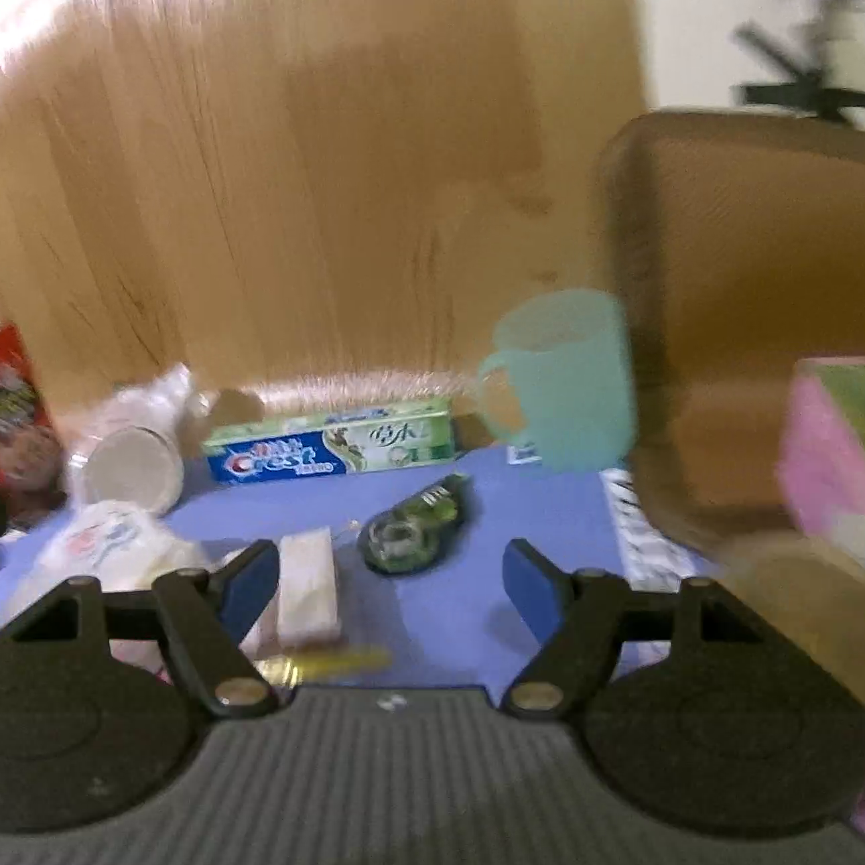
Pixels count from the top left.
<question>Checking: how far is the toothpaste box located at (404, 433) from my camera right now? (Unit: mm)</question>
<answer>Approximately 355 mm</answer>
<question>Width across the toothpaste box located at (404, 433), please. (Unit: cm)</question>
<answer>Approximately 5 cm</answer>
